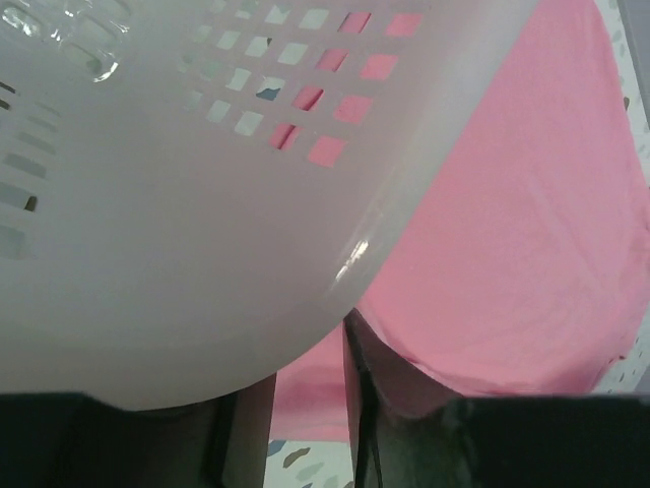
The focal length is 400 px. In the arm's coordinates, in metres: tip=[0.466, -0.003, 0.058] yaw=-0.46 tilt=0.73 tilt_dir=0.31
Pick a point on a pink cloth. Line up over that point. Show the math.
Pink cloth: pixel (511, 289)
Spot straight below the gripper: (258, 269)
Offset right in the picture ≈ 0.222 m
Offset up in the picture ≈ -0.071 m
Picture right, in the arm's axes = (cos(yaw), sin(yaw)) = (cos(-0.46), sin(-0.46)) = (0.896, -0.444)
Picture up, in the arm's axes = (-sin(yaw), cos(yaw)) = (0.444, 0.896)
Move = offset right × picture right + offset up × picture up = 0.222 × (0.896, -0.444) + (-0.071) × (0.444, 0.896) = (0.167, -0.162) m
Goal = tip + move = (0.466, -0.003) + (0.167, -0.162) = (0.633, -0.165) m
Length of the move = √(0.167² + (-0.162)²) = 0.233 m
Lined up before the move (within 0.02 m)? 0.233 ≥ 0.02, so no
